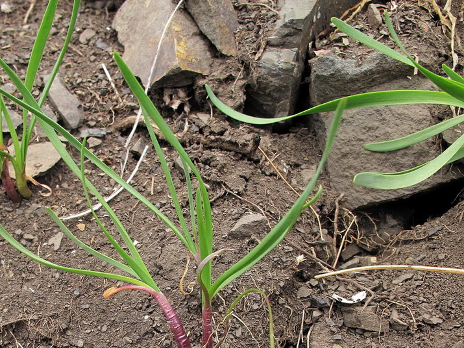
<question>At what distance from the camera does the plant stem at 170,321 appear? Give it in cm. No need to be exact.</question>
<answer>51</answer>
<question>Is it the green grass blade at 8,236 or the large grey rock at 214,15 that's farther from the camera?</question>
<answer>large grey rock</answer>
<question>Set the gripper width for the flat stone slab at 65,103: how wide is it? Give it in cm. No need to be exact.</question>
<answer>2</answer>
